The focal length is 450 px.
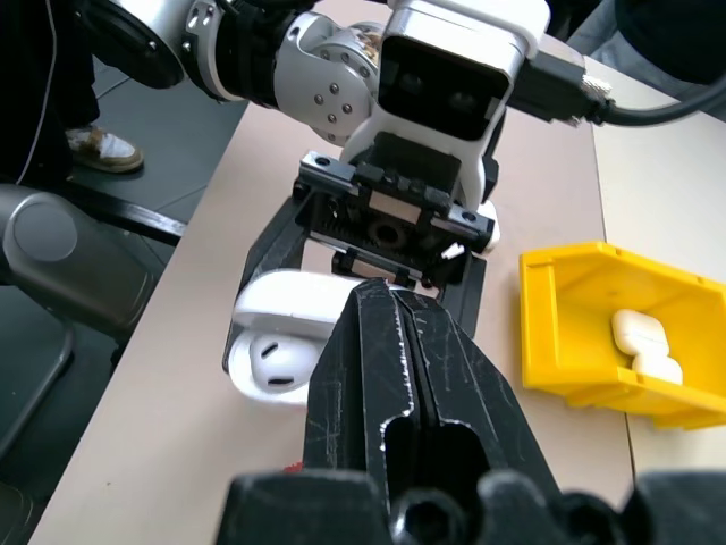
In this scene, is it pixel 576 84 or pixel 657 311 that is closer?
pixel 576 84

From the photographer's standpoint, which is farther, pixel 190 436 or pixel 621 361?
pixel 621 361

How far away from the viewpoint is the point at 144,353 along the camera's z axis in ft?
0.906

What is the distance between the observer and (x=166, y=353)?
0.920 ft

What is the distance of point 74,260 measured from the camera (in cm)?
41.3

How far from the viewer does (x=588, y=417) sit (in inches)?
13.89

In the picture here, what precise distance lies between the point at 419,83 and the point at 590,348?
1.054 ft

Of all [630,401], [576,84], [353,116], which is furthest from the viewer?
[630,401]

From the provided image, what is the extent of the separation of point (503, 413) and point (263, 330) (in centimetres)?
7.7

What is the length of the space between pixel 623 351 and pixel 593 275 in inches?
3.14

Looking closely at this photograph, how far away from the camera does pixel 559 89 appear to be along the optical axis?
0.169 m

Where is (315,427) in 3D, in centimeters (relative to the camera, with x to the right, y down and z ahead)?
(-0.6, 2.2, 6.1)

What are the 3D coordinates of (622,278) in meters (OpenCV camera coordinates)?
(0.210, 0.009, 0.357)

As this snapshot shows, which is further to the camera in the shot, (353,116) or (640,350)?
(640,350)

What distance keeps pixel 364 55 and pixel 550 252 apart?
218 mm

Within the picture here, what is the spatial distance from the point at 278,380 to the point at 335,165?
0.252 ft

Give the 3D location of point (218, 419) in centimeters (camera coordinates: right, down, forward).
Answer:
(-8.6, 9.3, 27.3)

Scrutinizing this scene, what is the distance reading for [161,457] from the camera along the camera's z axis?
0.837 feet

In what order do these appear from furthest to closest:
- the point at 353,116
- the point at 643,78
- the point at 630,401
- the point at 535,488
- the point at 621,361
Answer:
the point at 643,78 > the point at 621,361 > the point at 630,401 > the point at 353,116 > the point at 535,488

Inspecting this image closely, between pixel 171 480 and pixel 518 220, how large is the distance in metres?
0.357

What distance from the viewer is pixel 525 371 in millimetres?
319

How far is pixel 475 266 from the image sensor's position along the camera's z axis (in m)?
0.166

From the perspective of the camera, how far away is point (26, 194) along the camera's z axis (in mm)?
384
